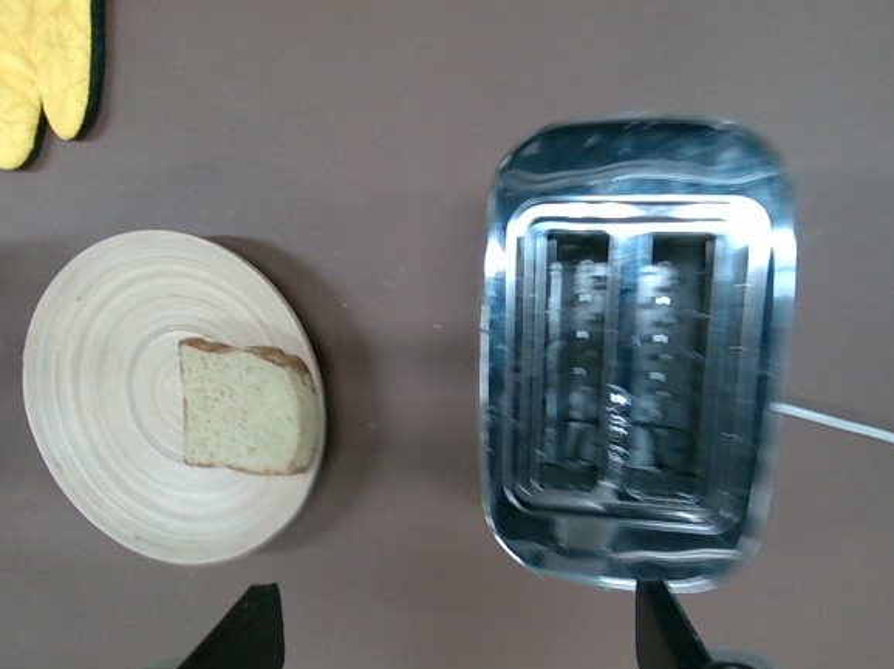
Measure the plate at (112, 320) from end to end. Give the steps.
Actual span ≈ 30.2 cm
Endpoints: (98, 243), (251, 550)
Apparent span = √((251 - 98)² + (550 - 243)²) = 343 px
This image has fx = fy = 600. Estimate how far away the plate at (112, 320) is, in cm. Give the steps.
Distance = focal length · actual span / apparent span = 600 · 30.2 / 343 = 52.8 cm
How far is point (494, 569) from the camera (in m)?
0.541
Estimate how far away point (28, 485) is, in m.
0.626
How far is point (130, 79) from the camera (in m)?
0.530
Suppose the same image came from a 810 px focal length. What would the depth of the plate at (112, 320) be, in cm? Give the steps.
Distance = focal length · actual span / apparent span = 810 · 30.2 / 343 = 71.3 cm
